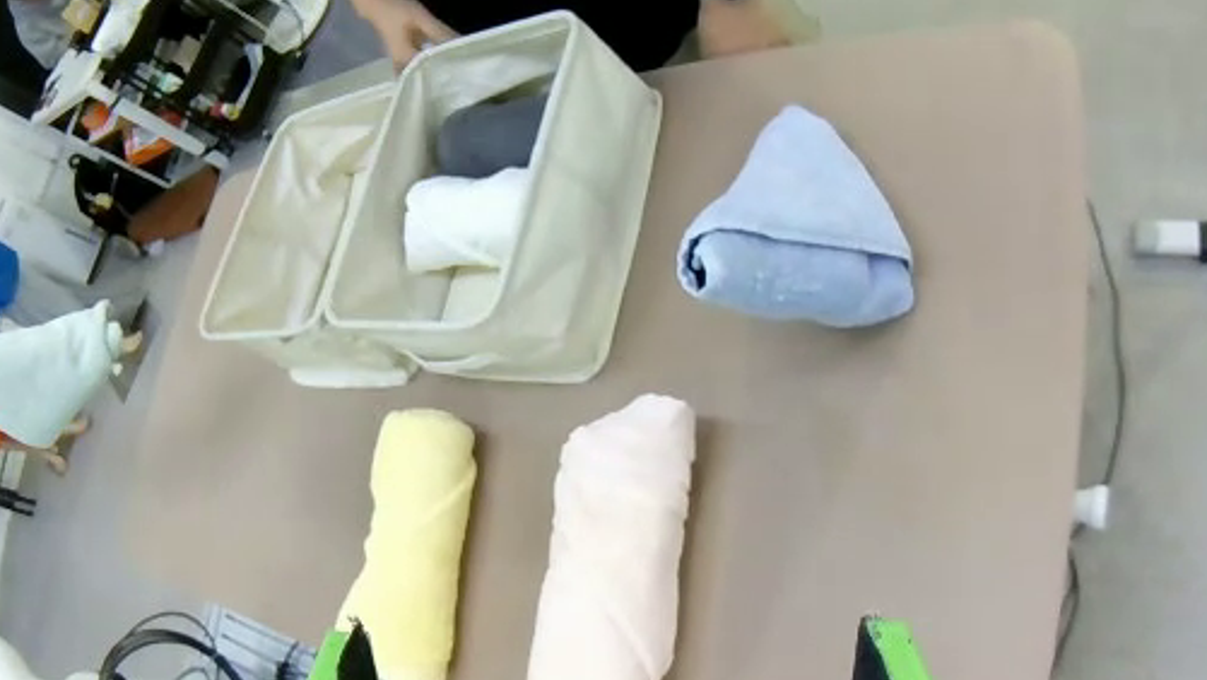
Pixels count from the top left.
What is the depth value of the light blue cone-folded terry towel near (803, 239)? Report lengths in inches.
20.0
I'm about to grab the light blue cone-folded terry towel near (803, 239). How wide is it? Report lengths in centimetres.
14.1
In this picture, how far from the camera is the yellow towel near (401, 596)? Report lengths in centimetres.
68.2
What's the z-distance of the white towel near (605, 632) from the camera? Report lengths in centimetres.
56.9
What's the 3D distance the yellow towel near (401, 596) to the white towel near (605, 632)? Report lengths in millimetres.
203
